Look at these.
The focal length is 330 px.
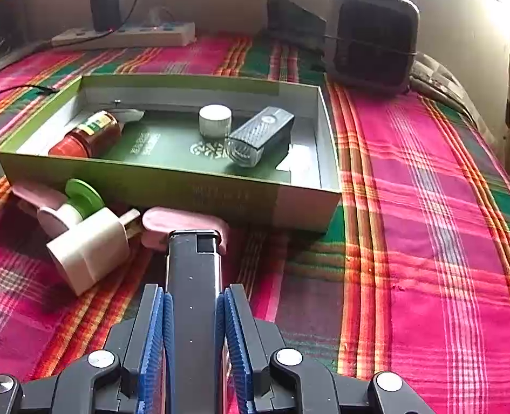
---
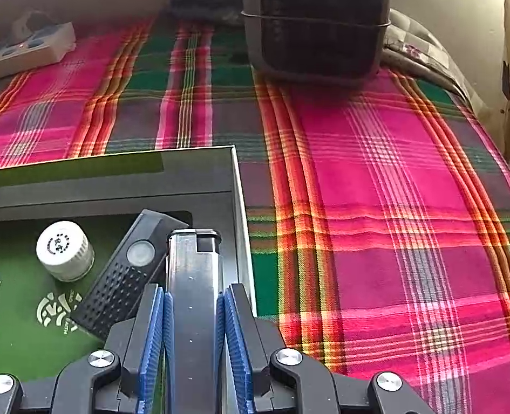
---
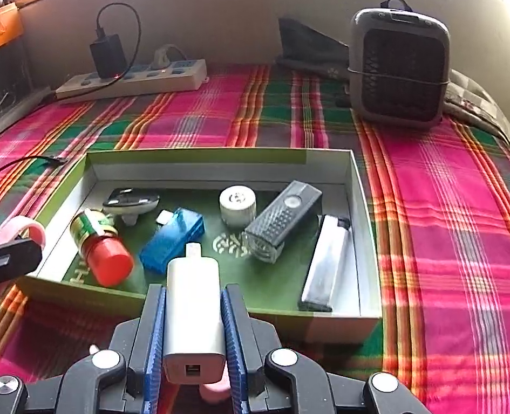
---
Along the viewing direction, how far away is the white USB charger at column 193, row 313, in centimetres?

10.2 centimetres

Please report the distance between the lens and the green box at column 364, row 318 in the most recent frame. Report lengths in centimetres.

15.7 centimetres

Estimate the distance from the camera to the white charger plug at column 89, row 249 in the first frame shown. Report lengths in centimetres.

14.8 centimetres

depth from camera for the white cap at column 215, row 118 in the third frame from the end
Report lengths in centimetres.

26.2 centimetres

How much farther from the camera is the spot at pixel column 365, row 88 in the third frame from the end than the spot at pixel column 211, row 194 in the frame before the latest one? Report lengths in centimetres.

21.4 centimetres

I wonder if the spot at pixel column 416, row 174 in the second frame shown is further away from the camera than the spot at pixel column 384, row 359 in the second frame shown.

Yes

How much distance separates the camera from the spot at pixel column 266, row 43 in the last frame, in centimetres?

50.1 centimetres

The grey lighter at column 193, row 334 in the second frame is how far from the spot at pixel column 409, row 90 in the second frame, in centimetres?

29.3 centimetres

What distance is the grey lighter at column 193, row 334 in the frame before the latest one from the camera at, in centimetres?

10.6 centimetres

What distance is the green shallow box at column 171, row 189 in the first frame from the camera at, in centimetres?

19.6 centimetres

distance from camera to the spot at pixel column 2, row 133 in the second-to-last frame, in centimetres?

22.2 centimetres

